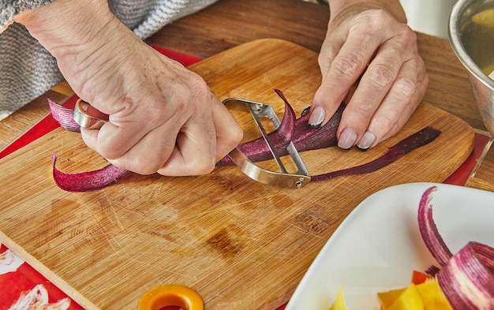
**Question:** Depth of the metal vegetable peeler from the viewer? Reply in plain English.
**Answer:** The distance between the lens and the metal vegetable peeler is 20.3 inches.

**Question:** Estimate the distance between the camera and the purple carrot. Reply in plain English.
**Answer:** The purple carrot appears at a camera distance of 21.9 inches.

**Question:** Which is the far one, the spot at pixel (130, 79) or the spot at pixel (374, 20)? Reply in plain English.
**Answer:** Comparing the spot at pixel (374, 20) and the spot at pixel (130, 79), the more distant object is the spot at pixel (374, 20).

**Question:** distance between the metal vegetable peeler @ (256, 169) and the spot at pixel (79, 231)? Reply in plain English.
**Answer:** distance from the metal vegetable peeler @ (256, 169) to the spot at pixel (79, 231) is roughly 4.0 inches

**Question:** distance camera the spot at pixel (387, 159)
Reply in plain English.
**Answer:** In this image, the depth of the spot at pixel (387, 159) is roughly 21.5 inches.

**Question:** i need the depth for the spot at pixel (79, 231)
Reply in plain English.
**Answer:** The distance from the camera to the spot at pixel (79, 231) is 19.4 inches.

**Question:** Report the point-to-point distance between the purple carrot @ (290, 133) and the spot at pixel (130, 79). Reply in plain English.
**Answer:** In the real scene, the purple carrot @ (290, 133) and the spot at pixel (130, 79) are separated by 4.9 inches, point to point.

